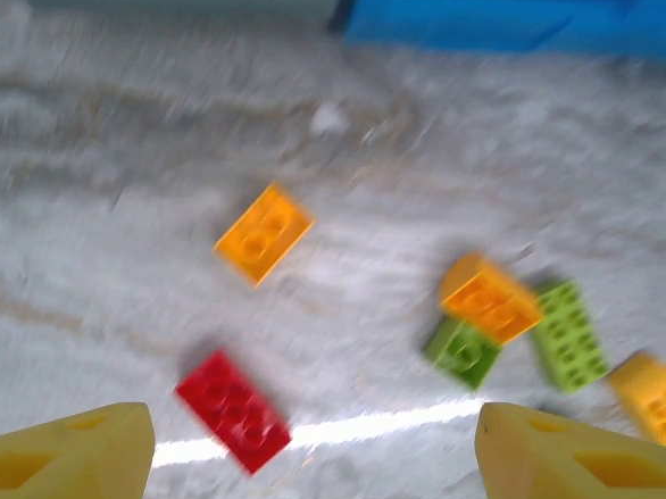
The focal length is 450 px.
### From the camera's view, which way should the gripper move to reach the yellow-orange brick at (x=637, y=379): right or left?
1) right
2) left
1) right

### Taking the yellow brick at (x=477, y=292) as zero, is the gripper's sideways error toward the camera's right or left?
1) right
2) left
2) left

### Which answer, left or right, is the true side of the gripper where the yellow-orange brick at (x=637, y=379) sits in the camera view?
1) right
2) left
1) right

